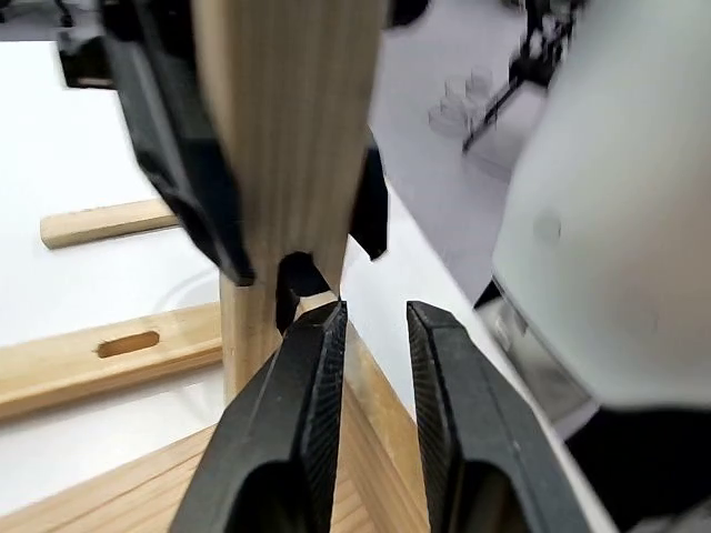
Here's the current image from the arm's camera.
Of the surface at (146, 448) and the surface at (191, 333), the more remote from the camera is the surface at (191, 333).
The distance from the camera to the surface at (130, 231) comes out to 10.2 inches.
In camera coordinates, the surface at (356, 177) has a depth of 4.4 inches.
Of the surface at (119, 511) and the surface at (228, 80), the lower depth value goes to the surface at (228, 80).
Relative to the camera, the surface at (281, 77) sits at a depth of 3.2 inches.
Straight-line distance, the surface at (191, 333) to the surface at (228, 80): 6.3 inches.
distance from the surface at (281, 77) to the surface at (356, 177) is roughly 1.5 inches
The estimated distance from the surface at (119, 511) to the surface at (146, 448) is 1.0 inches.
